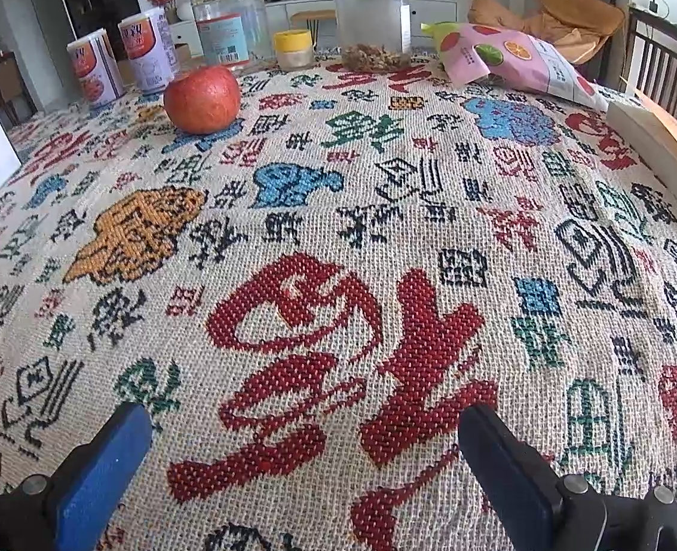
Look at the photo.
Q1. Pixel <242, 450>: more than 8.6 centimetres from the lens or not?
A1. Yes.

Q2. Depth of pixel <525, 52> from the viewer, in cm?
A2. Roughly 29.7 centimetres.

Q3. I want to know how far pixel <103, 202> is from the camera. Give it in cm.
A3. Approximately 23.2 centimetres.

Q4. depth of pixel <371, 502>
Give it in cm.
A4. About 10.0 centimetres from the camera.

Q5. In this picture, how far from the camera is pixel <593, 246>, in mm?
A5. That's 159 millimetres.

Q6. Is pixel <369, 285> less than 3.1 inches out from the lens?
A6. No.

